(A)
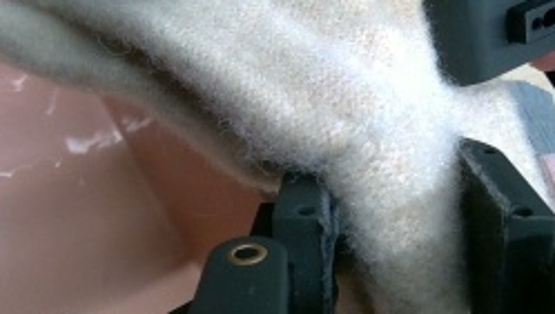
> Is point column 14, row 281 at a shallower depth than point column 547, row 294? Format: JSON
{"estimate": false}
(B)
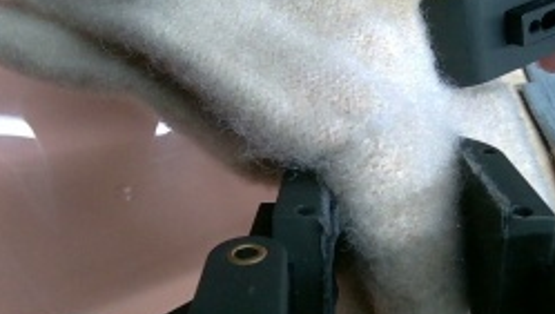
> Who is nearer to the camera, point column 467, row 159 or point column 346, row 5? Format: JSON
{"estimate": "point column 467, row 159"}
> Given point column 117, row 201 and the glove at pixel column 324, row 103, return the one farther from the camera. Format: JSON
{"estimate": "point column 117, row 201"}
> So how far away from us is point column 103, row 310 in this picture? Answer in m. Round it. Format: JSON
{"estimate_m": 0.20}
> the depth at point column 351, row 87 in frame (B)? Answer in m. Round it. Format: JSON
{"estimate_m": 0.09}
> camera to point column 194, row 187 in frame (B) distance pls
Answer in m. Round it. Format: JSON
{"estimate_m": 0.24}
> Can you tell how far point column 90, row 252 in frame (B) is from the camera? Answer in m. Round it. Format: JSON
{"estimate_m": 0.21}
